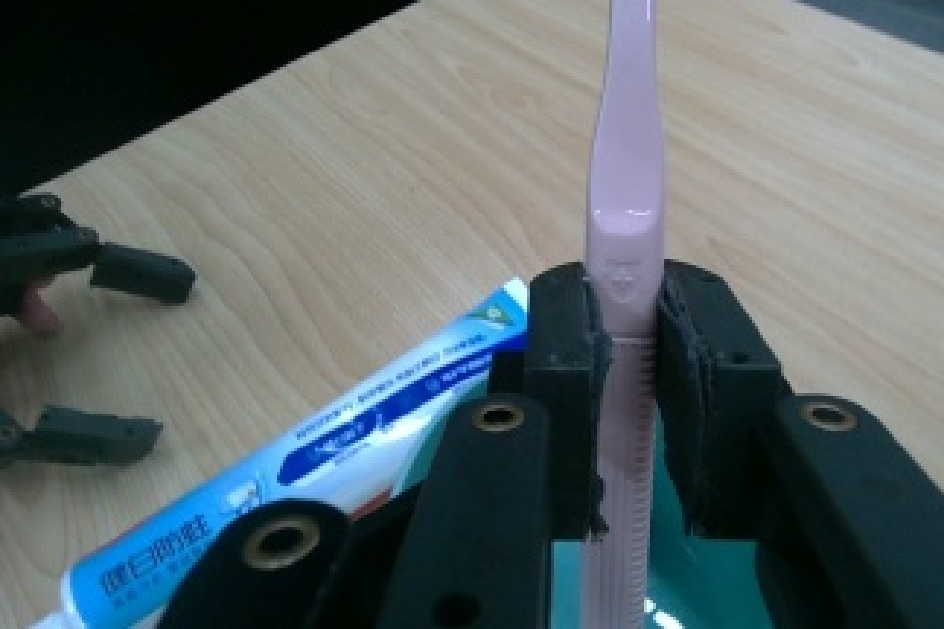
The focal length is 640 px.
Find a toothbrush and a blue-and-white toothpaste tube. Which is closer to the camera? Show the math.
Toothbrush: pixel (624, 243), depth ≈ 9.1 cm
Blue-and-white toothpaste tube: pixel (333, 461), depth ≈ 22.1 cm
Depths: 9.1 < 22.1
Answer: toothbrush
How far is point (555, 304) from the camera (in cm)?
8.8
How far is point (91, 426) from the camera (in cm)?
23.5
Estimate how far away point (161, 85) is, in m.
0.511
